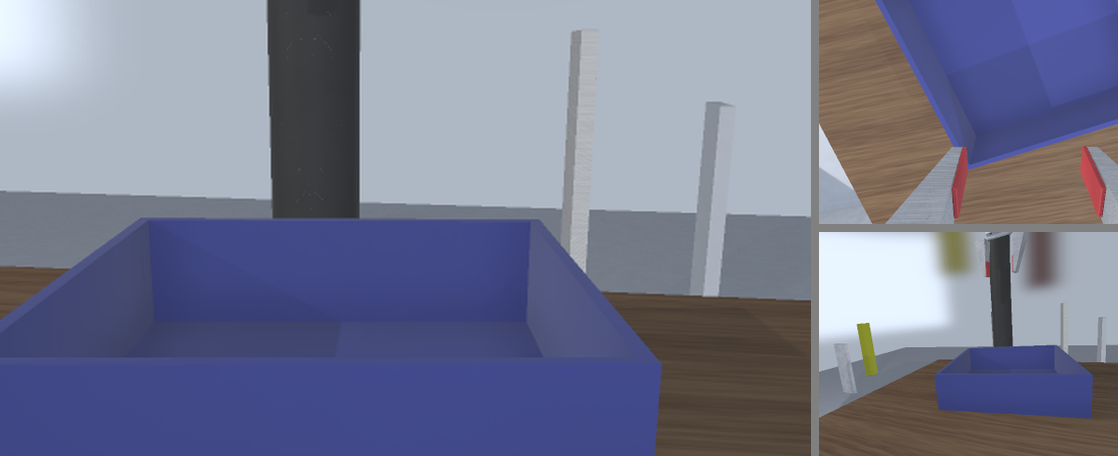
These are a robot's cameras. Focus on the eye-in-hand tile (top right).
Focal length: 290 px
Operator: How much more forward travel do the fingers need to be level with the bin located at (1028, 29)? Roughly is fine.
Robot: Approximately 10 inches
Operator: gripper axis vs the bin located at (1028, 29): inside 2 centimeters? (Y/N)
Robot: N
